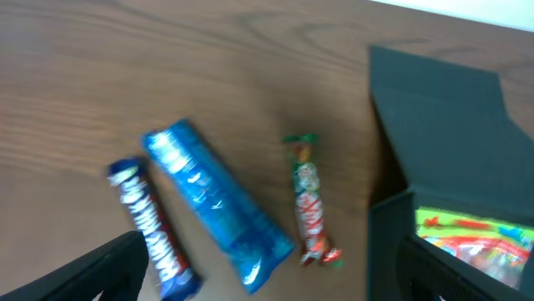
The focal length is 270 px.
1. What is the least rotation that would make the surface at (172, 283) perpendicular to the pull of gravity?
Roughly 12 deg.
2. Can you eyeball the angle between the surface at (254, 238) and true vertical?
Roughly 76 deg.
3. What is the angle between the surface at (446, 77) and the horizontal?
Roughly 1 deg.
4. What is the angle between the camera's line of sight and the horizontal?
Roughly 66 deg.
